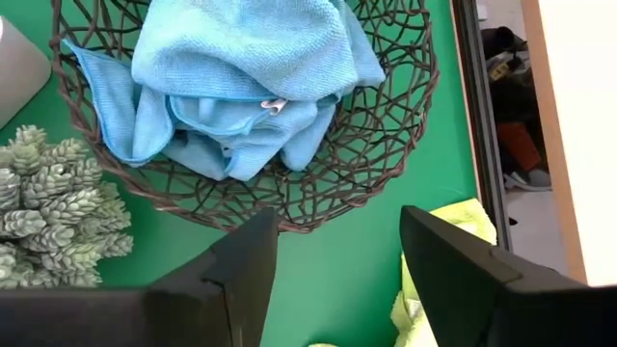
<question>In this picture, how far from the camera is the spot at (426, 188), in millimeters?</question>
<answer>396 mm</answer>
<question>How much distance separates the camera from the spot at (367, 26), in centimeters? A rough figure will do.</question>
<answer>35 cm</answer>
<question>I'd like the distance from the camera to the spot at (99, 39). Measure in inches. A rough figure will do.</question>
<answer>10 in</answer>
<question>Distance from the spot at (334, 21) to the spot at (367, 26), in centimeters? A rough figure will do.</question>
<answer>14 cm</answer>
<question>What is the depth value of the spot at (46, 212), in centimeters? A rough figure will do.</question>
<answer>21 cm</answer>
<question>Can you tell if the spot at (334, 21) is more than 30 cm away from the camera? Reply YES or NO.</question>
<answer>NO</answer>
